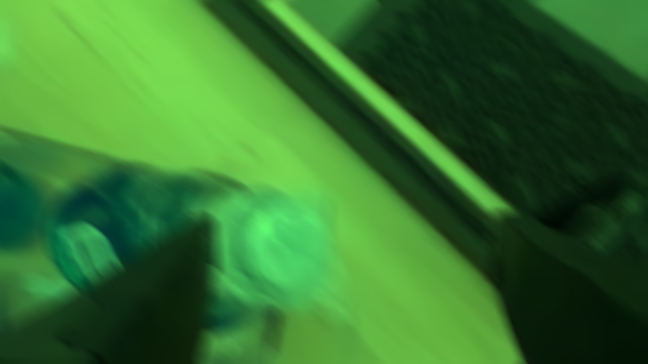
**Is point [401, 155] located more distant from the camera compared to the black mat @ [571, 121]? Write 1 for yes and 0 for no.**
0

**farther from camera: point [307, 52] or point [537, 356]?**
Point [307, 52].

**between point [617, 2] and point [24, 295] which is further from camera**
Point [617, 2].

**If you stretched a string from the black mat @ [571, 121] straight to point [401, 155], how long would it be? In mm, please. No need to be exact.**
~356 mm.

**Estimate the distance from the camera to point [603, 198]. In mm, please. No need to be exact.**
~267 mm.

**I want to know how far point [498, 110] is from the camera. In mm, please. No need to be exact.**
~573 mm.

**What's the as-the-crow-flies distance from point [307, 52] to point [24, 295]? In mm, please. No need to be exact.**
~191 mm.

